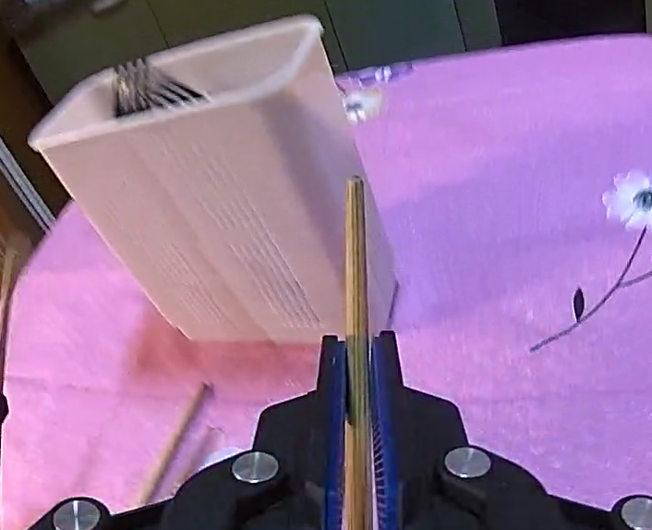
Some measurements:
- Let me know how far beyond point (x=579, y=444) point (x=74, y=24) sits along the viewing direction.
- by 117.2cm
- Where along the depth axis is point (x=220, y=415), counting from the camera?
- 30.2cm from the camera.
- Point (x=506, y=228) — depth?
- Around 32.8cm.
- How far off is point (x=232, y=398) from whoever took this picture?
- 30.8cm or so.
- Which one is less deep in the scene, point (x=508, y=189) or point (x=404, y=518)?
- Pretty sure it's point (x=404, y=518).
